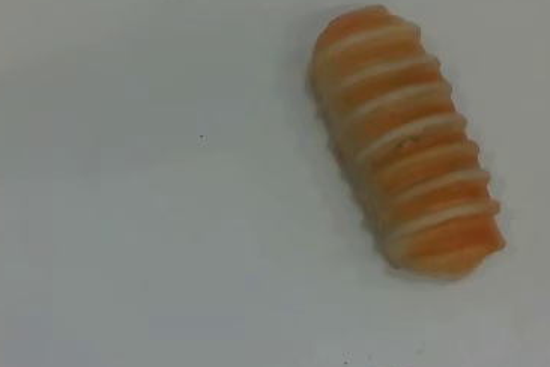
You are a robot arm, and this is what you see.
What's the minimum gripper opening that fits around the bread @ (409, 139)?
approximately 6.5 cm
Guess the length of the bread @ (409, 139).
approximately 14.7 cm
